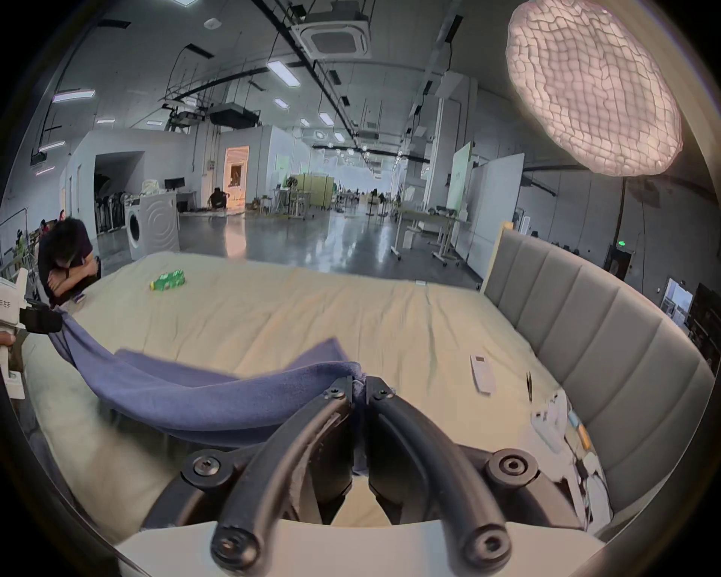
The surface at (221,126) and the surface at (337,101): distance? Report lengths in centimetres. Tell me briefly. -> 411 centimeters or so.
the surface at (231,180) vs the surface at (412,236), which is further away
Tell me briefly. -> The surface at (231,180).
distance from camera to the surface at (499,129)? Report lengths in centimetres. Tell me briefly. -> Looks like 463 centimeters.
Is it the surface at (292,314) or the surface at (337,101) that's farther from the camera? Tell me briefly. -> I think the surface at (337,101).
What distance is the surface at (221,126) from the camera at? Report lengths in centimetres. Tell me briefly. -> Somewhere near 489 centimeters.
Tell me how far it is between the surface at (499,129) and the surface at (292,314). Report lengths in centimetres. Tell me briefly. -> 808 centimeters
